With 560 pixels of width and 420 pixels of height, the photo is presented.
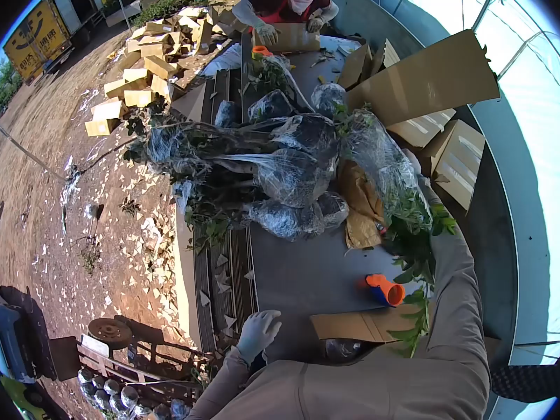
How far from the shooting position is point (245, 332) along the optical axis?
0.489 metres

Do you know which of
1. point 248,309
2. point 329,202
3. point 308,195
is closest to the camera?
point 308,195

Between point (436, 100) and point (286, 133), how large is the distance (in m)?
0.456

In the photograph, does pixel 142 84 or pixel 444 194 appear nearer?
pixel 444 194

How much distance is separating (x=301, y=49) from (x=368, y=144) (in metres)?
1.044

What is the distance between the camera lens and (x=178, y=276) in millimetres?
1372

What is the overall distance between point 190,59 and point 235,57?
77.3 centimetres

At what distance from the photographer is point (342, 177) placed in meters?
0.771

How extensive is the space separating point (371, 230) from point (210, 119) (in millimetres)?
1081

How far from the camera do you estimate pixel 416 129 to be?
2.296ft

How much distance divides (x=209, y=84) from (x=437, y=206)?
4.919ft

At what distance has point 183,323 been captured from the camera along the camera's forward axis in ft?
4.196

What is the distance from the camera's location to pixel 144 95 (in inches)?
67.97

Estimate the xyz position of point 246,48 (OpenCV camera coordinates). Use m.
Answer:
(-0.205, -0.961, 1.009)

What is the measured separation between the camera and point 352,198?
28.02 inches

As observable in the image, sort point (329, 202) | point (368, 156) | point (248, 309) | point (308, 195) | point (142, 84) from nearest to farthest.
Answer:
1. point (368, 156)
2. point (308, 195)
3. point (329, 202)
4. point (248, 309)
5. point (142, 84)

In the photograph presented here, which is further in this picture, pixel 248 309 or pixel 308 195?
pixel 248 309

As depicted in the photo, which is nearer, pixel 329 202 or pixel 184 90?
pixel 329 202

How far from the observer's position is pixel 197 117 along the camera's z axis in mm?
1220

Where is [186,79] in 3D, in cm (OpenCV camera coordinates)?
(-106.2, -148.4, 194.6)

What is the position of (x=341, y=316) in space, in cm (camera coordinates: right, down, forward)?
(19.6, 33.7, 60.4)

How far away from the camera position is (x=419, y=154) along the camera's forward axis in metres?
0.658

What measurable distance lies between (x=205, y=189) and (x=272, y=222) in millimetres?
252
